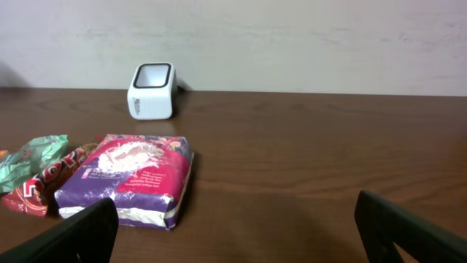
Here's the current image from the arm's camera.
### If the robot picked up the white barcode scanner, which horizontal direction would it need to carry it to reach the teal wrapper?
left

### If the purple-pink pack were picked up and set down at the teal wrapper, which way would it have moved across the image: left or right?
left

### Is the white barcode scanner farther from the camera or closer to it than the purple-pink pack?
farther

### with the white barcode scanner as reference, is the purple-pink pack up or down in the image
down

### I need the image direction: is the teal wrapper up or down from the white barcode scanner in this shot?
down

